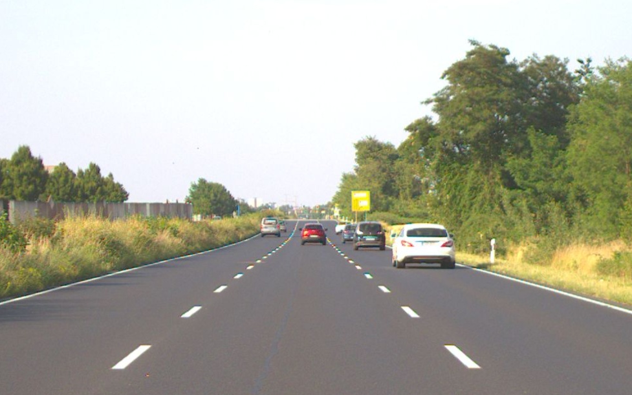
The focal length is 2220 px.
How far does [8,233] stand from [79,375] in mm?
26430

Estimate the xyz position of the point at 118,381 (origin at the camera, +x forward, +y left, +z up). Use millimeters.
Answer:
(20241, 1805, -1671)

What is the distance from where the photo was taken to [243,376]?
20884 millimetres

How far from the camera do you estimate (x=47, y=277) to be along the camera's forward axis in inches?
1810

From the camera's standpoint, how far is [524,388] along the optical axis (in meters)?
19.6

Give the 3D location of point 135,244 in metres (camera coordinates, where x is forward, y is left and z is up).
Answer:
(71.94, 5.85, -1.52)

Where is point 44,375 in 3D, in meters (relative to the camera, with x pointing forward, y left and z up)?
(21.00, 2.58, -1.68)

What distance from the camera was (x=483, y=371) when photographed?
21.8 metres

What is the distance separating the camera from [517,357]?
2403cm

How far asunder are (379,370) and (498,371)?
117 cm

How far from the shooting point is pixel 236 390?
19279 millimetres

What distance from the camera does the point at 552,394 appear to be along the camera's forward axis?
1912cm

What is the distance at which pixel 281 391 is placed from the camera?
19179mm

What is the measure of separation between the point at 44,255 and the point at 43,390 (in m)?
28.3

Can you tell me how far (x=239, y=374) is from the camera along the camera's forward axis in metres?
21.3

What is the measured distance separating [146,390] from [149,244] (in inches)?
2095
